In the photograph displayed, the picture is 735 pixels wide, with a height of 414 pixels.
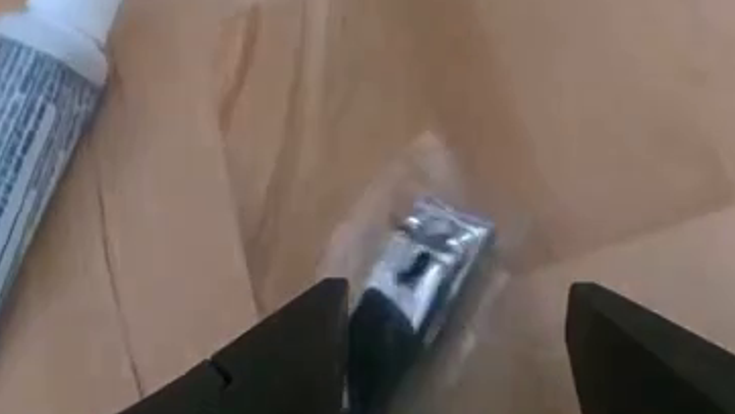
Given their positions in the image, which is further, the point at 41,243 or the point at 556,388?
the point at 41,243

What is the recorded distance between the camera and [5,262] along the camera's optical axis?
0.462 ft

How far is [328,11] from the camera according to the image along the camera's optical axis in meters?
0.15

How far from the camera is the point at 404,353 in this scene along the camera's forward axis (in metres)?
0.12

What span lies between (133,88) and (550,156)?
0.312ft

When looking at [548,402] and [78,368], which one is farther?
[78,368]

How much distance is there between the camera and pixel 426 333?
0.389ft

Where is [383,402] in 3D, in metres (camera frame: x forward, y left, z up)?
(0.119, -0.003, -0.035)

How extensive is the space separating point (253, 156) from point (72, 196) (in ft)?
0.14

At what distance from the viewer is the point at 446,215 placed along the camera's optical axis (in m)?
0.12

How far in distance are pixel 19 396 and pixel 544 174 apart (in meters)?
0.11

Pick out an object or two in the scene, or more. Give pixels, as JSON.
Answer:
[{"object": "clear-wrapped dark razor-like stick", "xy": [418, 274]}]

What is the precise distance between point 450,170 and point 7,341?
0.10 m

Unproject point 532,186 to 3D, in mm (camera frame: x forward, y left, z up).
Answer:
(125, -32, 4)

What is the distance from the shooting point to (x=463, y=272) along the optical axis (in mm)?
121

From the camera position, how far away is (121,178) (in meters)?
0.15

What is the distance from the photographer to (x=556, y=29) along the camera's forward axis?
13.4cm

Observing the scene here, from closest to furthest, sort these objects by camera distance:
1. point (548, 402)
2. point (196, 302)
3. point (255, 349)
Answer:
point (255, 349)
point (548, 402)
point (196, 302)
